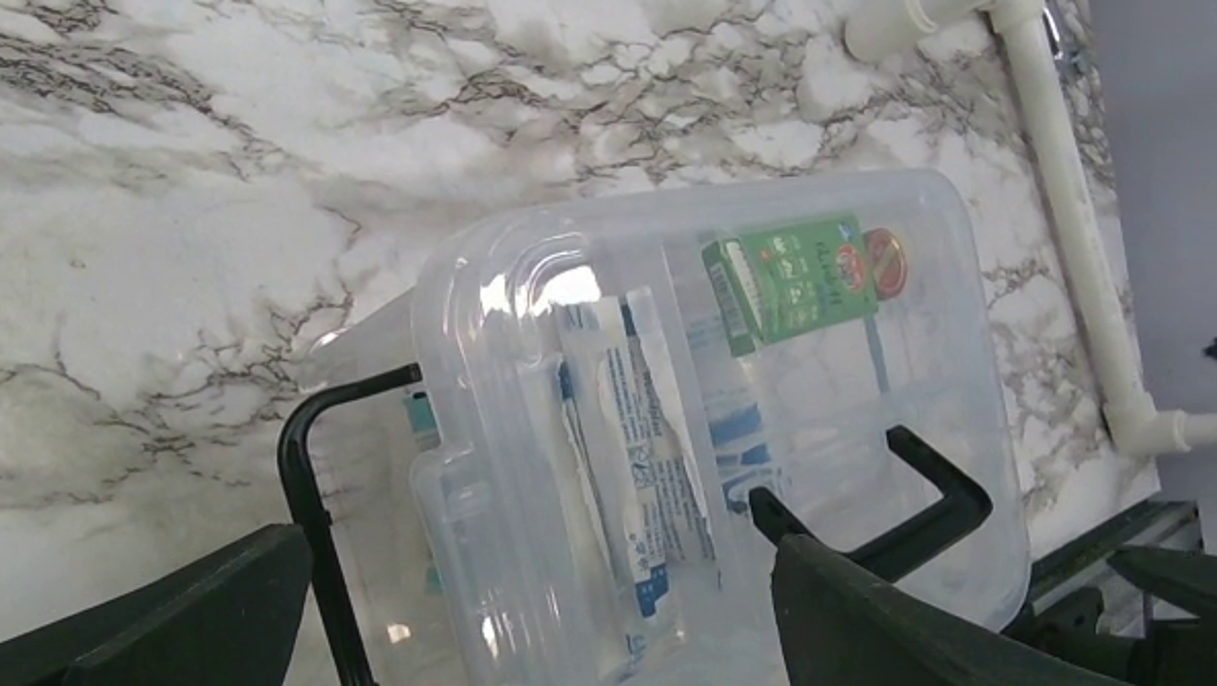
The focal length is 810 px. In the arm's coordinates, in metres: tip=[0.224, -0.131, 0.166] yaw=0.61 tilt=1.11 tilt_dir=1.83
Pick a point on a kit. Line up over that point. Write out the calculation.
Kit: at (725, 549)
Going straight down, the gripper lands at: (449, 554)
Gap right in the image ≈ 0.074 m
Gap up in the image ≈ 0.002 m
Image right, in the arm's axes = (cos(yaw), sin(yaw)) = (cos(0.61), sin(0.61)) = (0.820, 0.573)
Image up, in the arm's axes = (-sin(yaw), cos(yaw)) = (-0.573, 0.820)
Move = gap right × image right + gap up × image up = 0.074 × (0.820, 0.573) + 0.002 × (-0.573, 0.820) = (0.060, 0.044) m
New position = tip + move = (0.224, -0.131) + (0.060, 0.044) = (0.284, -0.087) m
Length of the move = √(0.060² + 0.044²) = 0.074 m
Lined up before moving (within 0.02 m)? 0.074 ≥ 0.02, so no
